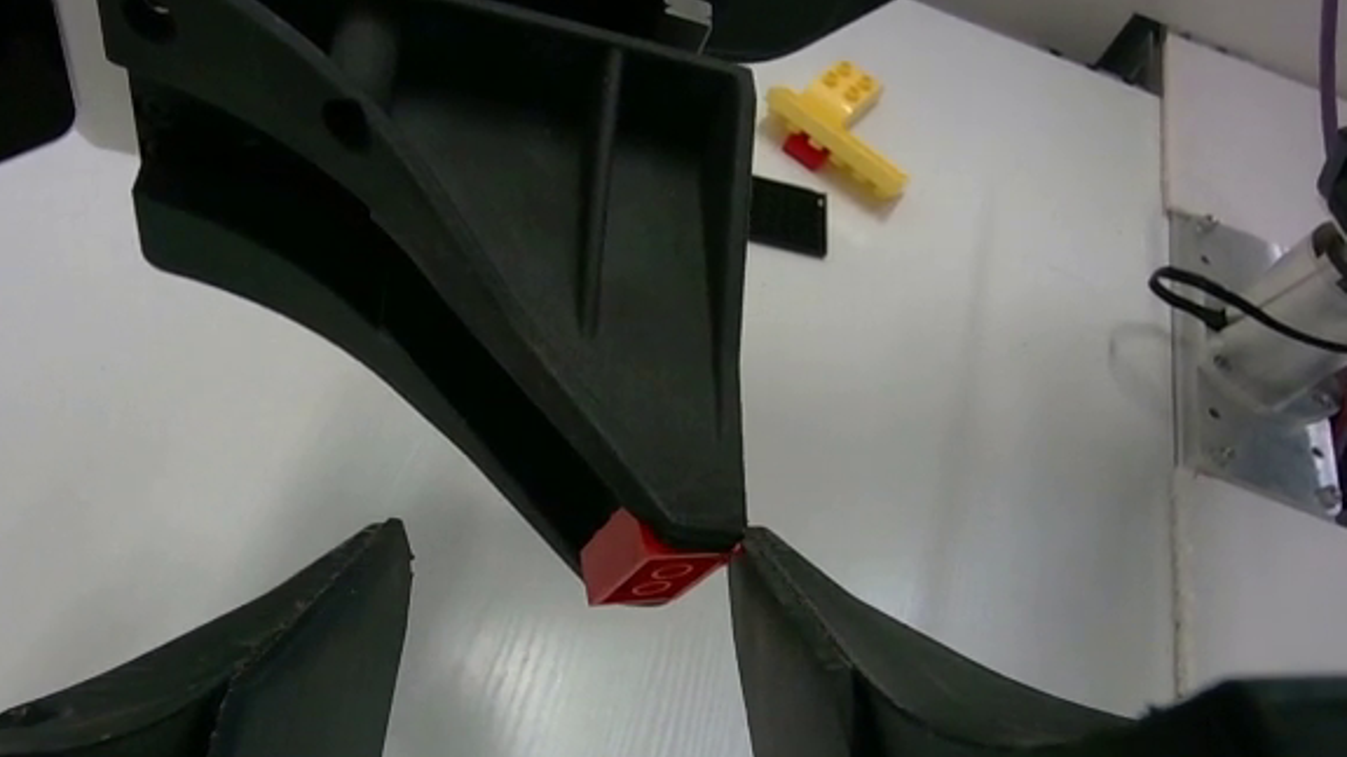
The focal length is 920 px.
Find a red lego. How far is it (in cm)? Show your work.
Pixel: (631, 565)
Endpoints: (583, 547), (688, 587)
Size in the image = √((688 − 583)² + (587 − 547)²) = 112 px
Real size ≈ 1.8 cm
Distance = focal length × real size / size in the image = 920 × 1.8 / 112 = 14.8 cm
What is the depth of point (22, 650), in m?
0.331
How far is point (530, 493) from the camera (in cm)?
15.3
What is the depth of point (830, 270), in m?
0.503
